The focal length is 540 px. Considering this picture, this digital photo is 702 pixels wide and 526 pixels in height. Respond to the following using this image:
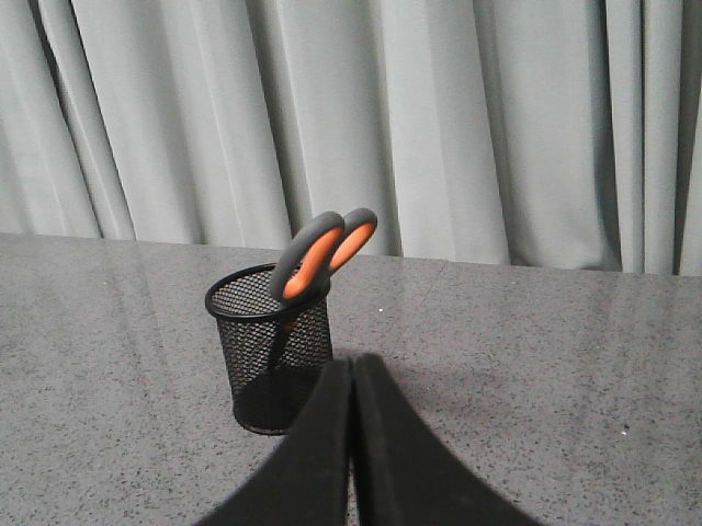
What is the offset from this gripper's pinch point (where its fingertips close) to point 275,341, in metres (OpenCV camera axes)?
(-0.052, 0.026, 0.229)

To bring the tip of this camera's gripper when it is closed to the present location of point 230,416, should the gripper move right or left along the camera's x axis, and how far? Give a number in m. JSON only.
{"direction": "left", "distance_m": 0.093}

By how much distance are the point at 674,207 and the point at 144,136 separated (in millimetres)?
660

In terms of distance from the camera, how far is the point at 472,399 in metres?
0.396

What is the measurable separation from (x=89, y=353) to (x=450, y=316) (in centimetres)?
34.5

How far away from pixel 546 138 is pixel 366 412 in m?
0.571

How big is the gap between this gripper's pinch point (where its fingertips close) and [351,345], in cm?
36.7

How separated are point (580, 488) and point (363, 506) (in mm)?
280

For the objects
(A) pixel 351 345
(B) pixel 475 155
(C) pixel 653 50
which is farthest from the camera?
(B) pixel 475 155

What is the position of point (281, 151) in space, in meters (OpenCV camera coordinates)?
(-0.099, -0.133, 0.717)

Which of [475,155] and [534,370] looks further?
[475,155]

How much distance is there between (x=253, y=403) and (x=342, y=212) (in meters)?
0.368

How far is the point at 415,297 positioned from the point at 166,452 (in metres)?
0.281

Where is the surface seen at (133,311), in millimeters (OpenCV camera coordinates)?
(-243, 66, 592)

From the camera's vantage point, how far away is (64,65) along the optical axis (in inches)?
29.19

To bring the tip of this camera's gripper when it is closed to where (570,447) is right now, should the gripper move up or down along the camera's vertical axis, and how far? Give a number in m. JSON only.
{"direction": "down", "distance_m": 0.092}

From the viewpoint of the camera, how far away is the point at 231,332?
34.3cm

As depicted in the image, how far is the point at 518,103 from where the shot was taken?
1.962 ft

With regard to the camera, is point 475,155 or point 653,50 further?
point 475,155

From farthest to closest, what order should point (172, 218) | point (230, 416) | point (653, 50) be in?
point (172, 218)
point (653, 50)
point (230, 416)

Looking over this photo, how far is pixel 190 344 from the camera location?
20.13 inches

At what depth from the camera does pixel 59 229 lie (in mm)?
895

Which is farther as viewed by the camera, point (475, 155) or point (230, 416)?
point (475, 155)

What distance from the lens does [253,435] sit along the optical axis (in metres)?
0.380

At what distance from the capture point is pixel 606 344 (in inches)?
17.52

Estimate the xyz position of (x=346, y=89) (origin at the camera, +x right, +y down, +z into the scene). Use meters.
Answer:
(-0.011, -0.191, 0.633)

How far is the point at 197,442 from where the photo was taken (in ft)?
1.246
